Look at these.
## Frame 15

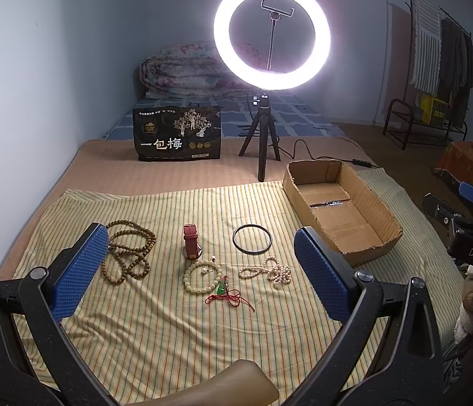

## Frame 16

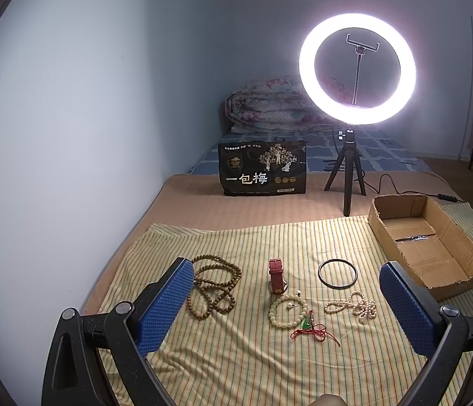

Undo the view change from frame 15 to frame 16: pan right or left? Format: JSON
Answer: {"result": "right"}
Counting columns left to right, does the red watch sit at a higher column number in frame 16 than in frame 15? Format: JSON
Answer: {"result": "yes"}
